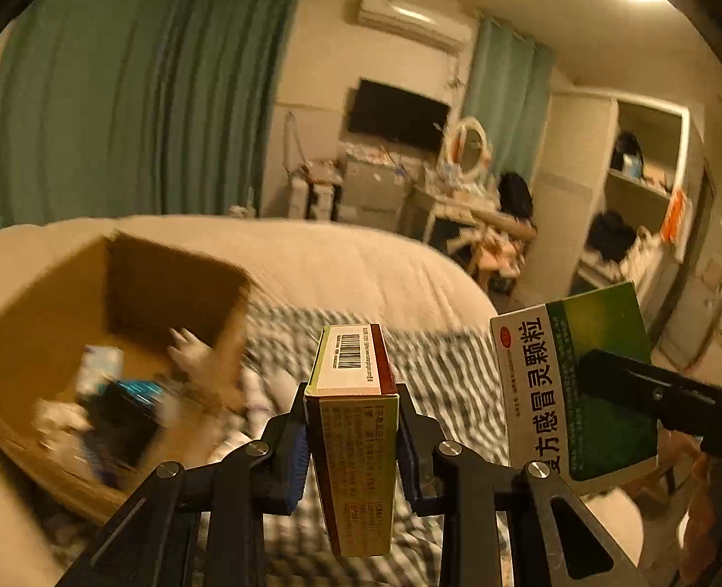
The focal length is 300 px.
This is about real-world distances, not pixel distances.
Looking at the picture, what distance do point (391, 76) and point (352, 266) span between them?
2.021 metres

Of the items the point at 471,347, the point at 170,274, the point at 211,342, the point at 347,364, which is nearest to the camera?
the point at 347,364

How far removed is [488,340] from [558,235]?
220.9 cm

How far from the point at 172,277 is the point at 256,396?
178 millimetres

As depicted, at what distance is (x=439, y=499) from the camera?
60mm

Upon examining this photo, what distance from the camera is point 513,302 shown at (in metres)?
2.377

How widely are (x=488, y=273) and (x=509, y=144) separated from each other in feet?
4.550

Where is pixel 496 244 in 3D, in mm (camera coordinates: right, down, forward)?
(821, -310, 1686)

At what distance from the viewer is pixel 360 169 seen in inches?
71.60

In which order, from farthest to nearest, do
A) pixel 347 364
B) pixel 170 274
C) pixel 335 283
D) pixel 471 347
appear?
pixel 335 283 → pixel 471 347 → pixel 170 274 → pixel 347 364

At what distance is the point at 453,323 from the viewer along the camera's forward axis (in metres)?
0.515

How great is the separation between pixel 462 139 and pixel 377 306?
2.177m

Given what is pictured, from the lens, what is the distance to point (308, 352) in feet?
1.367

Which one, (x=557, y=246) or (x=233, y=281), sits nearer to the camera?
(x=233, y=281)

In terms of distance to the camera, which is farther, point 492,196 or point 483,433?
point 492,196

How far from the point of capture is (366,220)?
1.989 meters

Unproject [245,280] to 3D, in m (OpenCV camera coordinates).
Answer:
(-0.126, -0.015, 0.314)

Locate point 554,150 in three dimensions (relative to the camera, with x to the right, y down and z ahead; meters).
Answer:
(1.686, -1.281, 2.011)

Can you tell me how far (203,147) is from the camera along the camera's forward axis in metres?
1.837

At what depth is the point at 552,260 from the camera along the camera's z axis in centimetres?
214.3

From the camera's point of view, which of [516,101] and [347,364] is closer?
[347,364]

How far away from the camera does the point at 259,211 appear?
2.151 m

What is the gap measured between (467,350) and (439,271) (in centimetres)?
19.8
